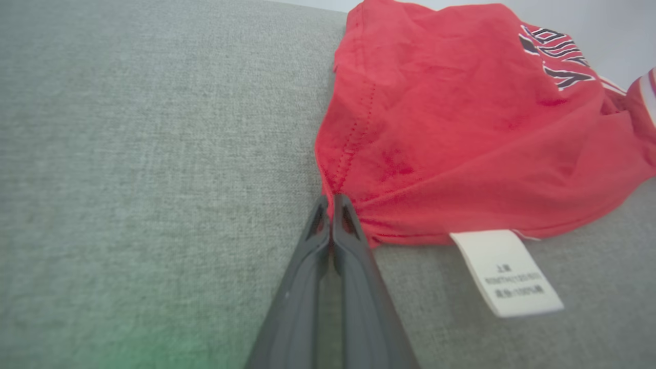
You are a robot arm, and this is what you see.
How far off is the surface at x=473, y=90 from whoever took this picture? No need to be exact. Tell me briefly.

Maybe 16 cm.

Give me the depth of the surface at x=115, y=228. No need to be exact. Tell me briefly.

Looks like 8 cm.

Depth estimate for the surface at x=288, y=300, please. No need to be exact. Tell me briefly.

Around 6 cm.

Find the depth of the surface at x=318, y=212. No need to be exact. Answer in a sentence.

The depth is 9 cm.

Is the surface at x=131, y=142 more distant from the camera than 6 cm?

yes

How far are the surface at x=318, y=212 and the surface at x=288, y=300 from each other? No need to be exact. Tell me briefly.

Close to 3 cm.

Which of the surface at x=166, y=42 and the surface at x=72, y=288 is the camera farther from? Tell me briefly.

Farther: the surface at x=166, y=42

